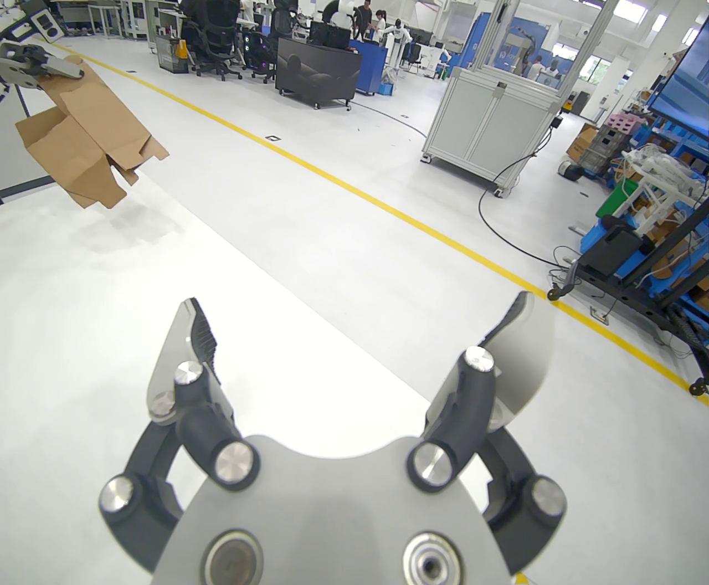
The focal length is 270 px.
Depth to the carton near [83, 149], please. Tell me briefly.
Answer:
The camera is separated from the carton near [83, 149] by 360 millimeters.
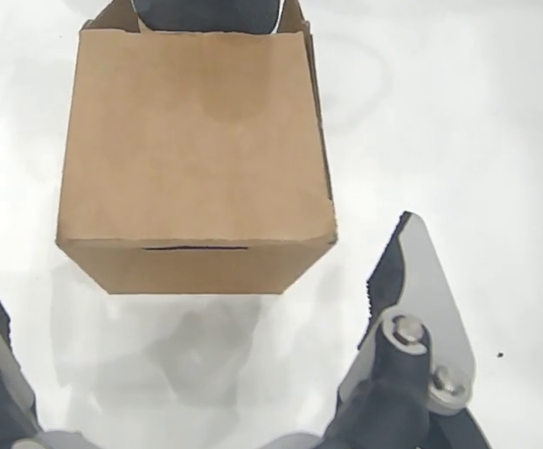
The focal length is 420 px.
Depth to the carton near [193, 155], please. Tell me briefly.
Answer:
The camera is separated from the carton near [193, 155] by 126 millimeters.
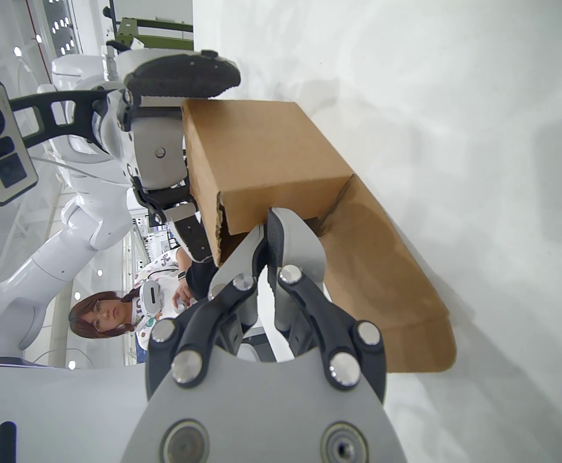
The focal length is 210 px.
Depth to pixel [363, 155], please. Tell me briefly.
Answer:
The camera is separated from pixel [363, 155] by 115 millimeters.
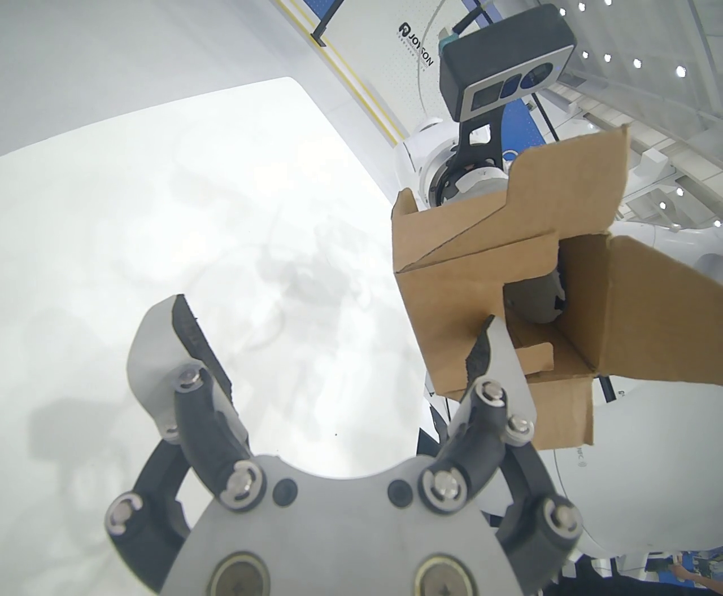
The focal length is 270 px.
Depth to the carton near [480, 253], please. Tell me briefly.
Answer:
The camera is separated from the carton near [480, 253] by 108 millimeters.
